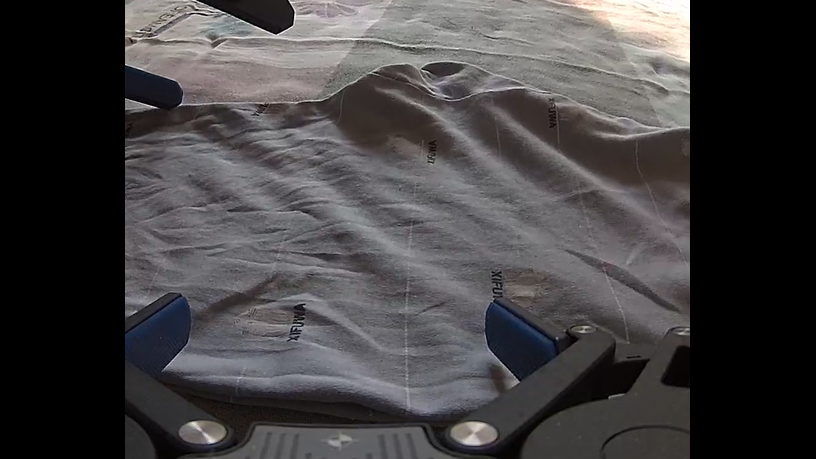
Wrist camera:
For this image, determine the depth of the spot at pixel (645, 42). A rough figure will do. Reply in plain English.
It's about 41cm away.

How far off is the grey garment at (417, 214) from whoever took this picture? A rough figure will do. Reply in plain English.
It's 21cm away.

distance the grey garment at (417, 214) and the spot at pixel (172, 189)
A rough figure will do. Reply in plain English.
Roughly 12cm.

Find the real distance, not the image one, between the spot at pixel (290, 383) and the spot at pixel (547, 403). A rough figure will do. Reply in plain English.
Looks like 10cm.

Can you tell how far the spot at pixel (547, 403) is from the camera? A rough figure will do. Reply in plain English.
Approximately 7cm.

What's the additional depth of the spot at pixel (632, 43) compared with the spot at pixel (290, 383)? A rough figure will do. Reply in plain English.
Roughly 26cm farther from the camera.

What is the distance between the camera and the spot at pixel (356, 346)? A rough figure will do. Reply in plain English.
Depth: 16cm.

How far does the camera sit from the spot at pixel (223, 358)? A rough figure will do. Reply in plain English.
The spot at pixel (223, 358) sits about 15cm away.

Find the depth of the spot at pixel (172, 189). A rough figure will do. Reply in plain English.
It's about 21cm away.

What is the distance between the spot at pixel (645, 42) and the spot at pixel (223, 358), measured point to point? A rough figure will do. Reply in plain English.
Around 48cm, point to point.

